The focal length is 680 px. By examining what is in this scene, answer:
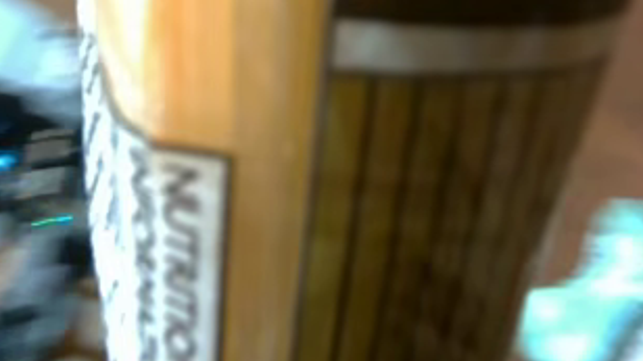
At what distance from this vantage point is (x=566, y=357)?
18.34 inches

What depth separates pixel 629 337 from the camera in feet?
1.484

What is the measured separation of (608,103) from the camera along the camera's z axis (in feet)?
1.836

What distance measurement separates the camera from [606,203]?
1.712 feet

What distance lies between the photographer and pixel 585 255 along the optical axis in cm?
51.9

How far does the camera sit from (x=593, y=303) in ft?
1.516

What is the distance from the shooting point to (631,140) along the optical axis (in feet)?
1.727
